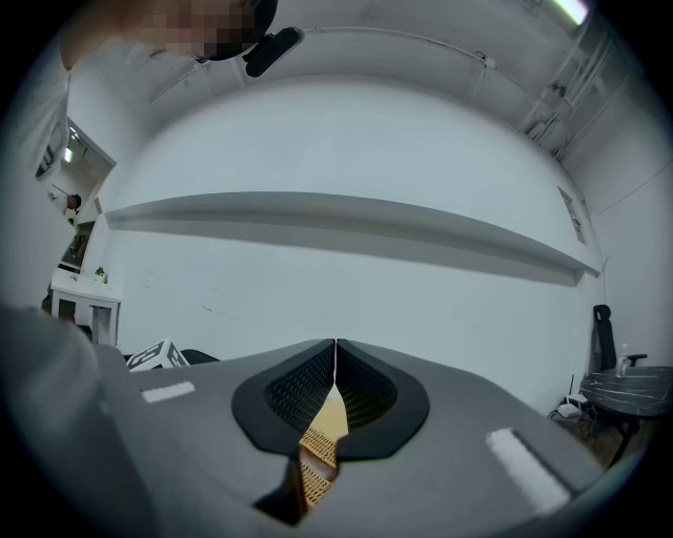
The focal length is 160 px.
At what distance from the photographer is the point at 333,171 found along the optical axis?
0.558 m

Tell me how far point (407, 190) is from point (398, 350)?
1.957 feet

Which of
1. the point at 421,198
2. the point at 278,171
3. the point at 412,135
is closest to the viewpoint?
the point at 421,198

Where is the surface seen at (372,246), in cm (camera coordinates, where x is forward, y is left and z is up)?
(64.8, -14.8, 7.6)

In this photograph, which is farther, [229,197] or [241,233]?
[241,233]

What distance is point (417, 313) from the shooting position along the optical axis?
56.8cm

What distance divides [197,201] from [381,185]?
0.885m

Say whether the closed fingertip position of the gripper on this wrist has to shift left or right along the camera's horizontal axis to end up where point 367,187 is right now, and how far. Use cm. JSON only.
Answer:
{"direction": "right", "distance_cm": 11.5}

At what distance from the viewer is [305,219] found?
0.690 meters

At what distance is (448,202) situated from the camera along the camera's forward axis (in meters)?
0.507

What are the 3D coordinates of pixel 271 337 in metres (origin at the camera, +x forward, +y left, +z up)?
(0.559, 0.254, -0.286)

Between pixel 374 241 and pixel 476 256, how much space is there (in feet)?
1.695

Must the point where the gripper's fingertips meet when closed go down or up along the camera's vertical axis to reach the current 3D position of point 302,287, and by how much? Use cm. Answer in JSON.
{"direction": "down", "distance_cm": 3.7}

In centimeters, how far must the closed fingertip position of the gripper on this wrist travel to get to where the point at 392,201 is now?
52.9

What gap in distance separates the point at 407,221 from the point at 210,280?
92.3cm

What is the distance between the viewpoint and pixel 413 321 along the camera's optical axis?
561 millimetres

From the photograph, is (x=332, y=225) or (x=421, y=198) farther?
(x=332, y=225)

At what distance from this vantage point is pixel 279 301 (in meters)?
0.599

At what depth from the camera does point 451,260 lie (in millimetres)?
619

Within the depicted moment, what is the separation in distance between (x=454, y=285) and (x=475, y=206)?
34.3cm

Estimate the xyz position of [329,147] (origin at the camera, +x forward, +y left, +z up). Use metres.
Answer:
(0.602, 0.033, 0.513)

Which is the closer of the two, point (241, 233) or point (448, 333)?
point (448, 333)

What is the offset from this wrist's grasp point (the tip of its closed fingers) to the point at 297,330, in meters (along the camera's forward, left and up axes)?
(0.460, 0.145, -0.198)

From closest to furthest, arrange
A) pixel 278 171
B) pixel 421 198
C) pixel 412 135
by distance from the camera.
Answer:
pixel 421 198 → pixel 278 171 → pixel 412 135

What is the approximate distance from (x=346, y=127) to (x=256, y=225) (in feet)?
2.165

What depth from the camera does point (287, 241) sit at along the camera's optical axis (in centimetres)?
66.6

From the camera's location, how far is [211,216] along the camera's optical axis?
0.721 metres
